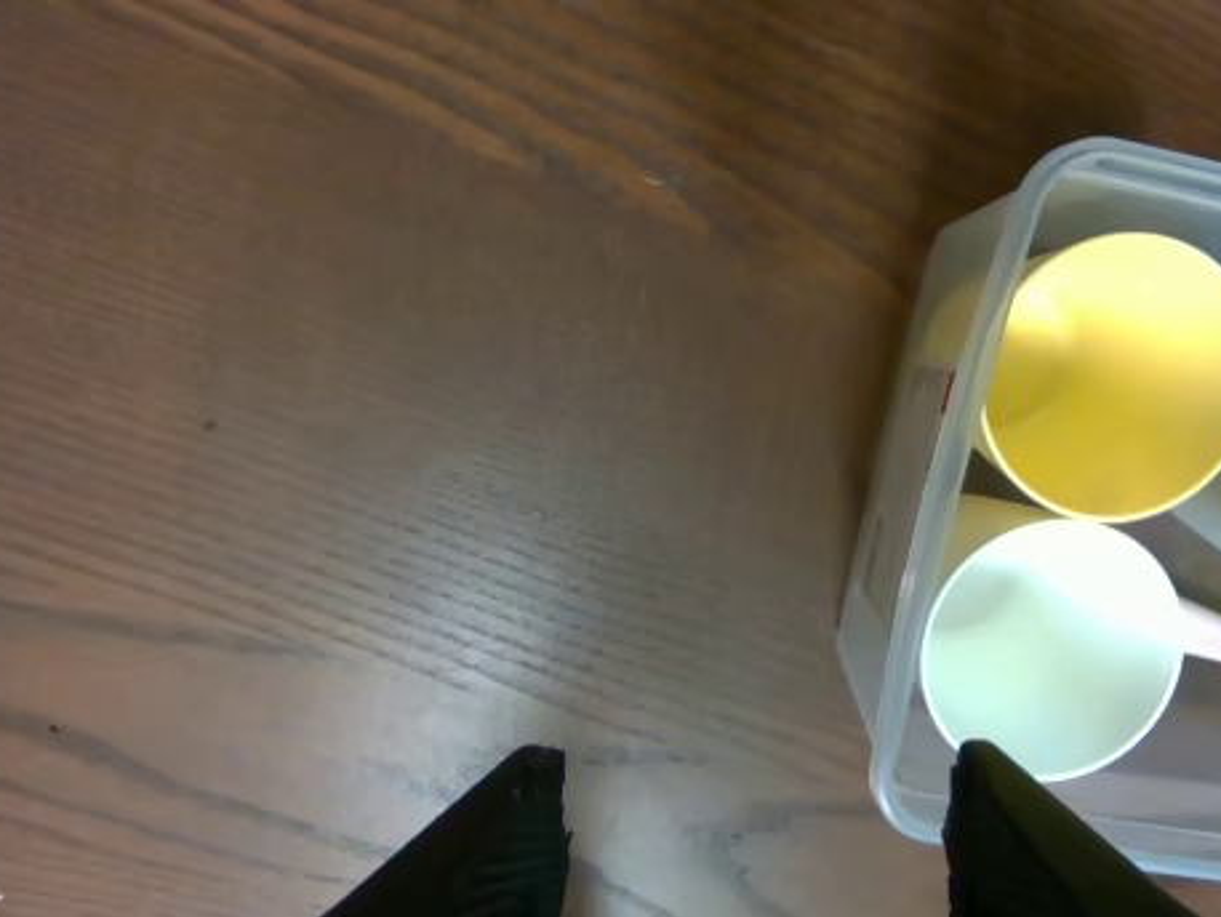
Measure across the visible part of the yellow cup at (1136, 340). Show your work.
Real size ≈ 7.5 cm
Endpoints: (1089, 517), (1165, 237)
Size in pixels = √((1165 − 1089)² + (517 − 237)²) = 290 px
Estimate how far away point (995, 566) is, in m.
0.249
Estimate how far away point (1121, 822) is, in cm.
25.3
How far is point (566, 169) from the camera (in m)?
0.281
